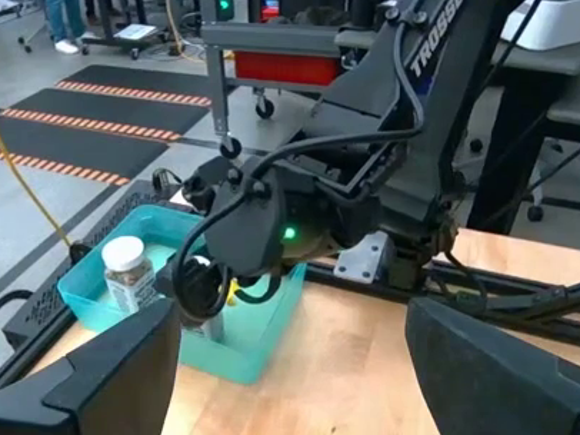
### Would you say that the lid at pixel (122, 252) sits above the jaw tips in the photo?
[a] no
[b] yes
b

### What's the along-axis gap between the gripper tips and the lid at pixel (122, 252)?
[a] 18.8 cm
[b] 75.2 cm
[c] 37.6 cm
c

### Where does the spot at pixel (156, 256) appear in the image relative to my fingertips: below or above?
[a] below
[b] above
b

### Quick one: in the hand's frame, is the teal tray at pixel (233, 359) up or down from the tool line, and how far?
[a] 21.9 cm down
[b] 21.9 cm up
a

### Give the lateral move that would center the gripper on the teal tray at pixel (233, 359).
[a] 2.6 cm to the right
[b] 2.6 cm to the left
b

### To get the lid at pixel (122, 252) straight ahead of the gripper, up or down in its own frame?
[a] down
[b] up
a

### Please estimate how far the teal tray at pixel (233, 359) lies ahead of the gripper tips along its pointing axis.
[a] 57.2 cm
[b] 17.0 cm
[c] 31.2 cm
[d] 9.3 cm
c

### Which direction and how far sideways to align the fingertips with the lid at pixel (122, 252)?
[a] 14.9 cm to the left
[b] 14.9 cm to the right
a

